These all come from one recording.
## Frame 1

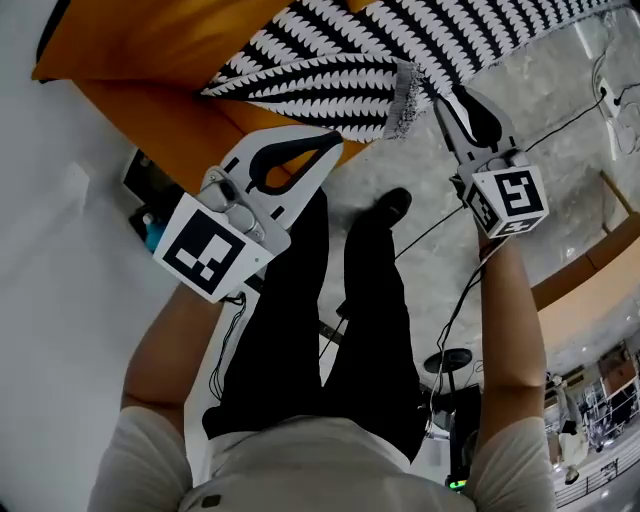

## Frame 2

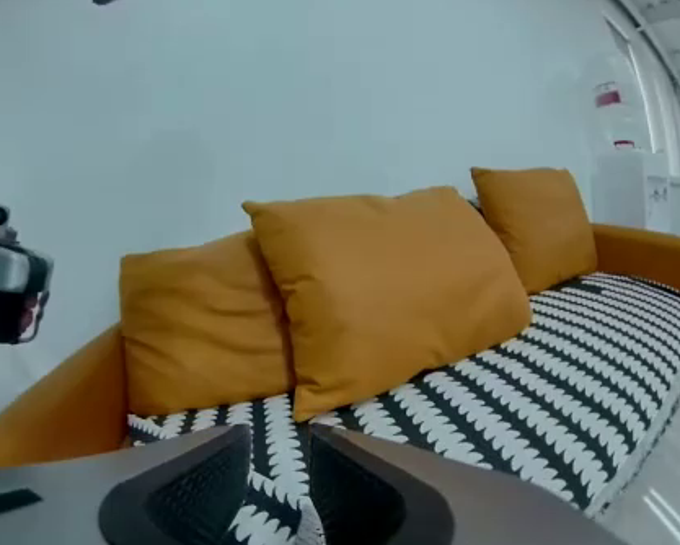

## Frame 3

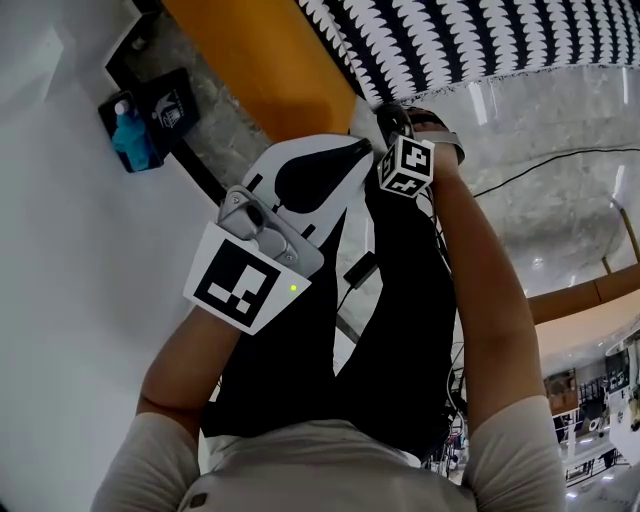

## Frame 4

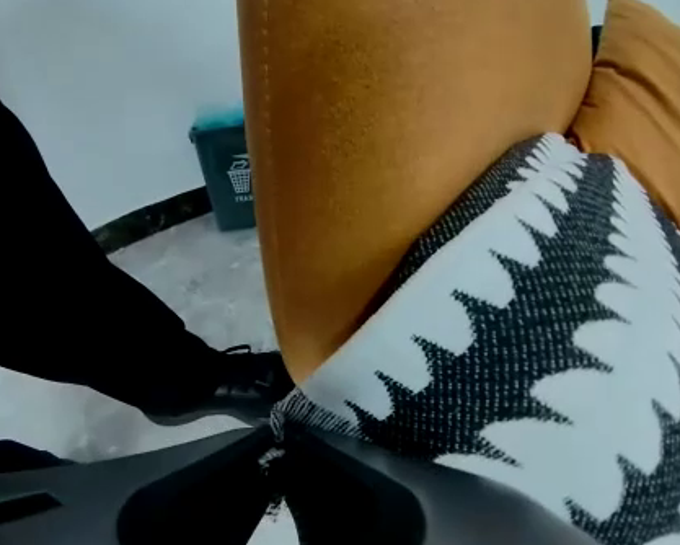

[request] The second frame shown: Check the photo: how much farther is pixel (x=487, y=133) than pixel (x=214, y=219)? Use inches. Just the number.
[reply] 9.0
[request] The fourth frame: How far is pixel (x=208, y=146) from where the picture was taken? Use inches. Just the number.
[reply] 16.5
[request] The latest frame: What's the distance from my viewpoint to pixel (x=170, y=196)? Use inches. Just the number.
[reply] 20.8
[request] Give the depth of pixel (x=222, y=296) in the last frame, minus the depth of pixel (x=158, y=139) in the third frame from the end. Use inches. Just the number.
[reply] -4.0
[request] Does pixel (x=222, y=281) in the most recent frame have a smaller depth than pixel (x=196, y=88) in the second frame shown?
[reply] yes
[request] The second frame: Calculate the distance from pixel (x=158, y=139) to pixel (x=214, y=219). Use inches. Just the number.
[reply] 11.7
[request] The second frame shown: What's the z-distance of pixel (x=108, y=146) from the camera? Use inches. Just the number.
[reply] 19.3
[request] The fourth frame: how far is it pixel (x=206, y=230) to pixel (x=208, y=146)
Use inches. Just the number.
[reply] 8.5
